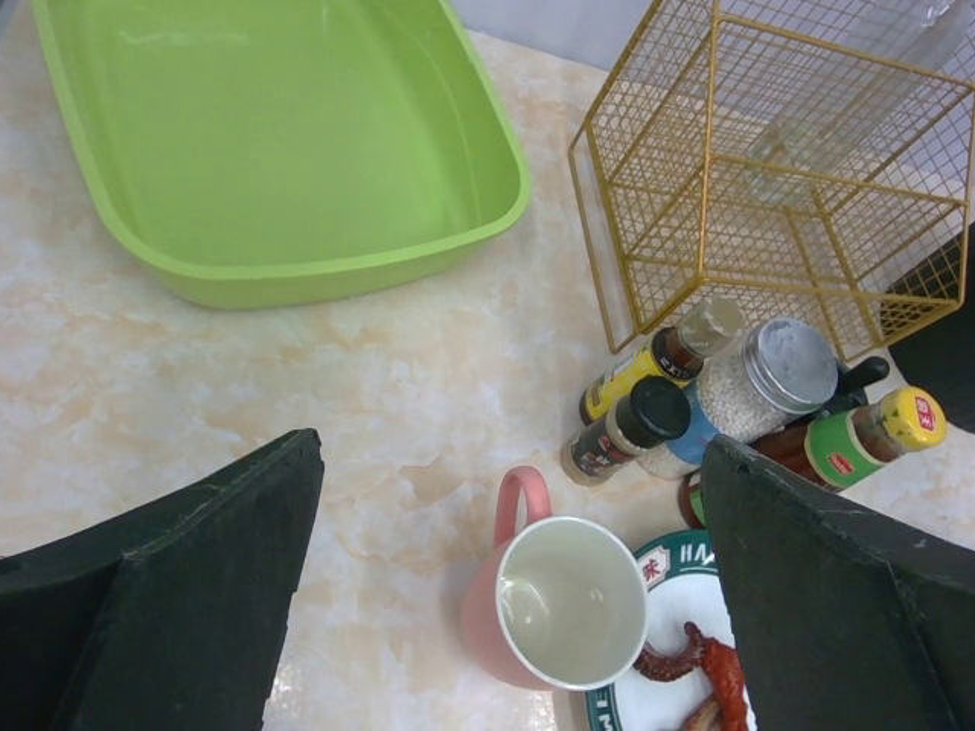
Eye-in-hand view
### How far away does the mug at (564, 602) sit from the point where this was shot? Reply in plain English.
Estimated at 38.3 cm.

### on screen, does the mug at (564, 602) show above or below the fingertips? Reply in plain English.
The mug at (564, 602) appears below the fingertips in the camera image.

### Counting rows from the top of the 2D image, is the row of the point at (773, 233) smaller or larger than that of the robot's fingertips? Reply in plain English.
The row number is smaller for the point at (773, 233).

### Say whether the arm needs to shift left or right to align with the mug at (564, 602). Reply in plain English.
The answer is right.

